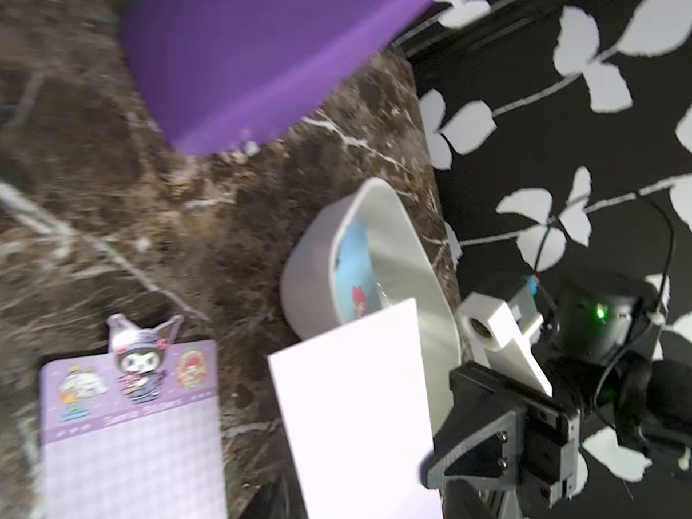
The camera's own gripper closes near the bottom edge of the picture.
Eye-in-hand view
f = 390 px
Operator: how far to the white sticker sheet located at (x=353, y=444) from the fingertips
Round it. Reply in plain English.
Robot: Straight-line range from the fingertips to the white sticker sheet located at (x=353, y=444): 14 cm.
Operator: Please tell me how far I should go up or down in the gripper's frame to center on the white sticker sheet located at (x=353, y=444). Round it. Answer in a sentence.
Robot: The gripper's vertical error to the white sticker sheet located at (x=353, y=444), expressed in its own frame, is 10 cm down.
